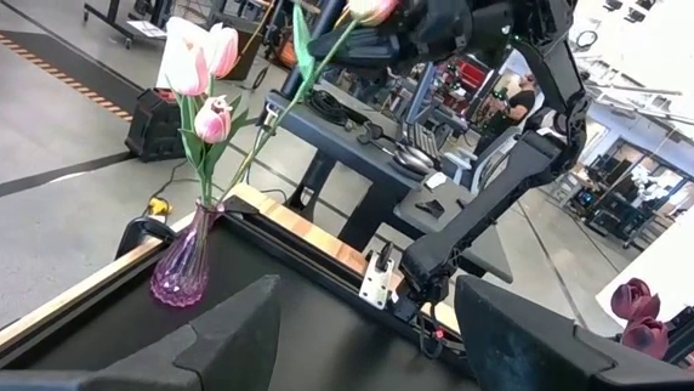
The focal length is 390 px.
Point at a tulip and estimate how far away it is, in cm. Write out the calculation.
Position in the image: (214, 117)
Opposite edges: (211, 143), (214, 98)
Apparent span = sqrt((214 - 211)^2 + (143 - 98)^2) = 45 px
Real span ≈ 4.0 cm
Depth = focal length * real span / apparent span = 390 * 4.0 / 45 = 34.7 cm
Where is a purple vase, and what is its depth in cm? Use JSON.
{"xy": [181, 272], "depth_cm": 48.7}
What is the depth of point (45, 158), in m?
1.894
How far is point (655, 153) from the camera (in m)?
4.427
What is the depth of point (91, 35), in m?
3.414
